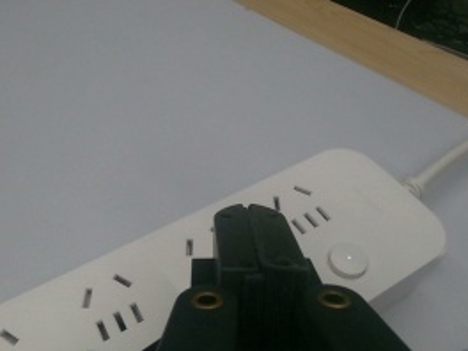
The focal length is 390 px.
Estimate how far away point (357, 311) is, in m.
0.066
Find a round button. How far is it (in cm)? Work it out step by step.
Location: (348, 259)
Edge pixels: (334, 247), (360, 273)
Size in the image = sqrt((360 - 334)^2 + (273 - 247)^2) = 37 px
True size: about 1.3 cm
Distance from the camera = focal length * true size / size in the image = 390 * 1.3 / 37 = 13.7 cm
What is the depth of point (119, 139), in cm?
23.8
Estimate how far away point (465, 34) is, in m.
1.576
